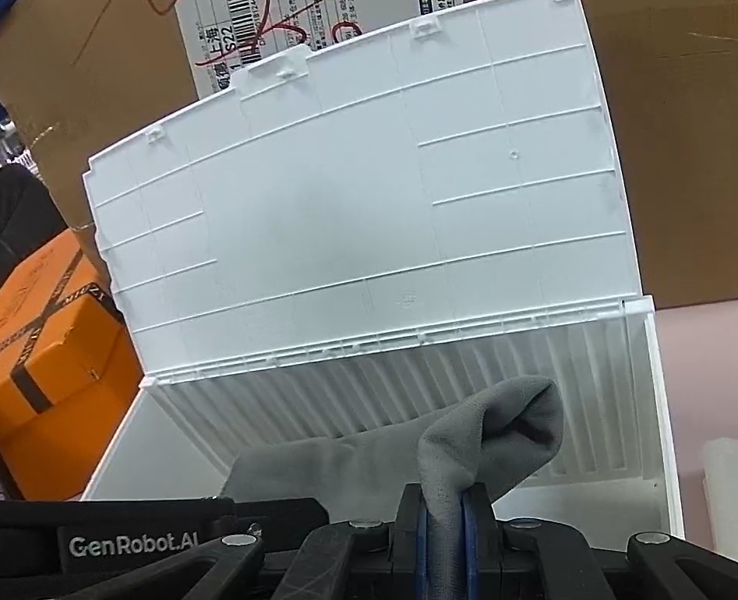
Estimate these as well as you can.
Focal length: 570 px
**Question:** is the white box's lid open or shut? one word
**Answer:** open

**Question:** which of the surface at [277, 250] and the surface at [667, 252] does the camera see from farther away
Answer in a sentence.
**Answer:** The surface at [667, 252] is further.

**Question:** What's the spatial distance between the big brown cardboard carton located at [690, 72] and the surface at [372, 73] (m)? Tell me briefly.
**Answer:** Estimated: 0.130 metres.

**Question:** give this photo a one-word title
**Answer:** packing

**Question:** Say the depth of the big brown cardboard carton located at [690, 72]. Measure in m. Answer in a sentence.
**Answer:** It's about 0.198 metres away.

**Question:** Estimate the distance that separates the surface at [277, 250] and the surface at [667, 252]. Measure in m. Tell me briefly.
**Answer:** About 0.185 metres, straight-line.

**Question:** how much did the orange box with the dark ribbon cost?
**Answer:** can't tell from the photo

